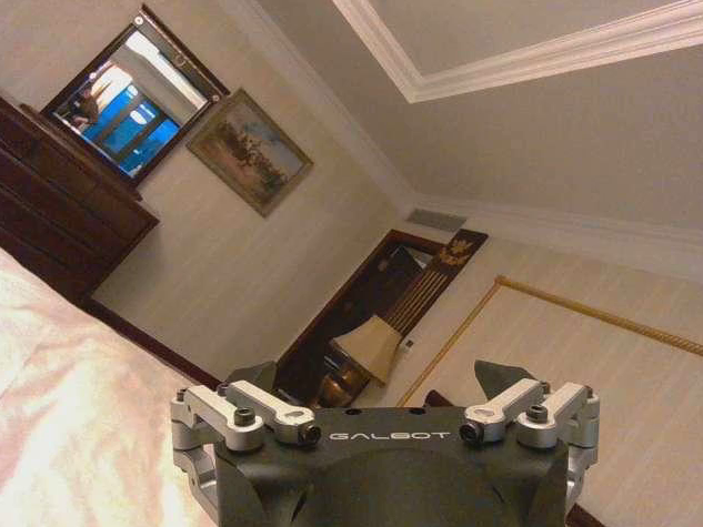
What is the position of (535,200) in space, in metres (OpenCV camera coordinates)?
(1.129, -0.388, 2.672)

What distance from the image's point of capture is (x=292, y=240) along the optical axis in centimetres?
358.8

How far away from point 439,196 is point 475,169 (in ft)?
2.550

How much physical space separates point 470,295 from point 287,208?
1.621 metres

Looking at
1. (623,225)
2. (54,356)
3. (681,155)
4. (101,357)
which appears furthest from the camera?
(623,225)

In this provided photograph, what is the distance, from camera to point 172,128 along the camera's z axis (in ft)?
9.867

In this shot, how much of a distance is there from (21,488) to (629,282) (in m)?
2.313

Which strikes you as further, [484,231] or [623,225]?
[484,231]

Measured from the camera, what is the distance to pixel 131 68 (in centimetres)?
281.9

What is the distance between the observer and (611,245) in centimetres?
225.5

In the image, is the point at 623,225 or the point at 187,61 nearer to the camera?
the point at 623,225

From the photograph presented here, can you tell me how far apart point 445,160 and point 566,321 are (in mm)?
1412

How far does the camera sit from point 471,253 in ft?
9.637

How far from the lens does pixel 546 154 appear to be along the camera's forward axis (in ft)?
7.375

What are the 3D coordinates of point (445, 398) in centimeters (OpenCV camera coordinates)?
(50.1, 71.9, 230.5)

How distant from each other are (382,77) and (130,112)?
1664 millimetres

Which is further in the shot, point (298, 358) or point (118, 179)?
point (298, 358)

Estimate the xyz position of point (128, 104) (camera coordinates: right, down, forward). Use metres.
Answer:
(-1.463, -1.042, 2.863)

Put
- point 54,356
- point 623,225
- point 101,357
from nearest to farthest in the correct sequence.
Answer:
1. point 54,356
2. point 101,357
3. point 623,225

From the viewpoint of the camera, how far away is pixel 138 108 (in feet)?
9.490

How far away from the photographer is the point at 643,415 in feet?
5.408

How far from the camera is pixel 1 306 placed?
1.049 meters

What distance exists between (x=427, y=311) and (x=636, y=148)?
150.7 cm
